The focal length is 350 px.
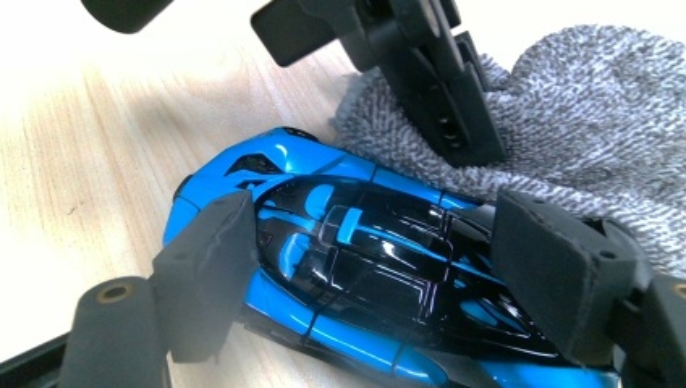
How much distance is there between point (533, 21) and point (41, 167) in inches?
10.67

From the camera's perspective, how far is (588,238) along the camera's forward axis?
0.065 metres

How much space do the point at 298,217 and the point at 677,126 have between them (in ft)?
0.426

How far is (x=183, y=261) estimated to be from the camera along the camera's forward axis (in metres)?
0.061

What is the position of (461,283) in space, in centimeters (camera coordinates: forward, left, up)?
(9.7, -3.3, -2.5)

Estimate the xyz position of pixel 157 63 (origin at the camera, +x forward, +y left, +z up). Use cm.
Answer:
(17.7, 9.4, 6.6)

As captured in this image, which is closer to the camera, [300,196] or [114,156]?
[300,196]

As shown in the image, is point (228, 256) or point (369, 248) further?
point (369, 248)

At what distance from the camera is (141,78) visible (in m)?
0.171

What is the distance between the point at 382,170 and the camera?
0.123 meters

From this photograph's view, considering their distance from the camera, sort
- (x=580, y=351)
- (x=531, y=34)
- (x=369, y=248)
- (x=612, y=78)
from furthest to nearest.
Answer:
1. (x=531, y=34)
2. (x=612, y=78)
3. (x=369, y=248)
4. (x=580, y=351)

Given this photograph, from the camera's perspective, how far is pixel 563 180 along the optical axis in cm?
12.1

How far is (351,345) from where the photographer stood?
0.311 feet

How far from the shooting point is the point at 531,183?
0.388 ft

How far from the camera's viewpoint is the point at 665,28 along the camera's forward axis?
22.2cm

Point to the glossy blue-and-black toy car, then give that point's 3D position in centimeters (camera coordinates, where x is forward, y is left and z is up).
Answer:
(356, 267), at (10.1, -0.4, -2.1)

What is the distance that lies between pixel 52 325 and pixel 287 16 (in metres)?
0.123
